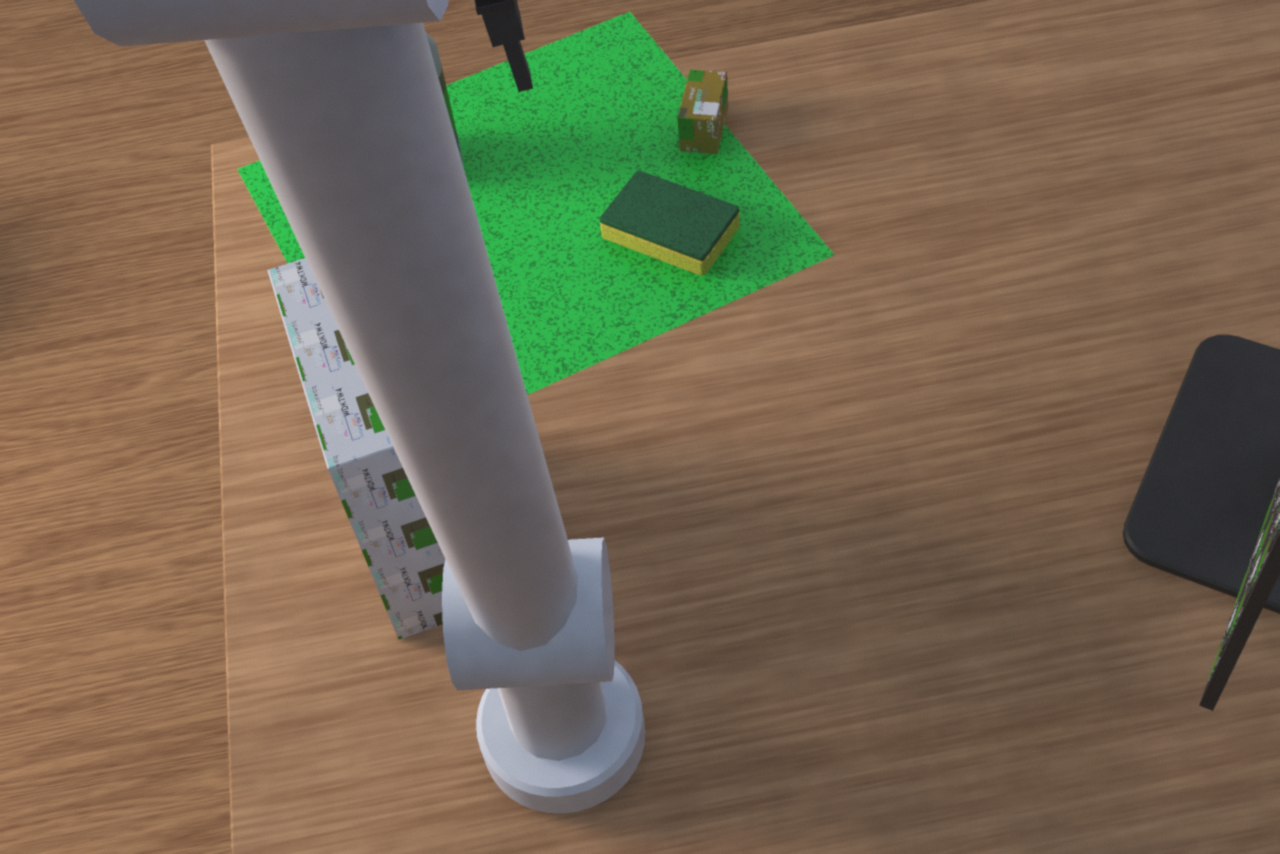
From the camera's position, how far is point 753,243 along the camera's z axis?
1297 mm

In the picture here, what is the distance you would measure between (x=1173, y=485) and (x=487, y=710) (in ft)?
1.666

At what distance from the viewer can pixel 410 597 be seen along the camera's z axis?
1.064m

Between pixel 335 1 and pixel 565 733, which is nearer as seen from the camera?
pixel 335 1

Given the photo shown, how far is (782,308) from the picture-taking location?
1253mm

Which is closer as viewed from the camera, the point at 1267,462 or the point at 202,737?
the point at 1267,462

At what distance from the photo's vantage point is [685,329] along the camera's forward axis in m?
1.248

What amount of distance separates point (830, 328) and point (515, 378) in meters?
0.616

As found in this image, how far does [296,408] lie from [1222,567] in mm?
695

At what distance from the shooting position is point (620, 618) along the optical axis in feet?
3.598

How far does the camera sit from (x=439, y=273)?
1.808 feet

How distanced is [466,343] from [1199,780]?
2.081 ft

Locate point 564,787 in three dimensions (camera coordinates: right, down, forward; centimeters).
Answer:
(-4.8, 22.7, 98.8)

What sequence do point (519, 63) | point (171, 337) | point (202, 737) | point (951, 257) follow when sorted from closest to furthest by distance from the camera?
1. point (519, 63)
2. point (951, 257)
3. point (202, 737)
4. point (171, 337)

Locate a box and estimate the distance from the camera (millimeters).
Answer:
(703, 111), 1336 millimeters

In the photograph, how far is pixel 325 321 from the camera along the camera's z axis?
100.0 cm

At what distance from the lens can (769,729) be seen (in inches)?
40.88

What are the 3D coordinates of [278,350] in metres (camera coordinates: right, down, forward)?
(-0.292, -0.062, 1.267)
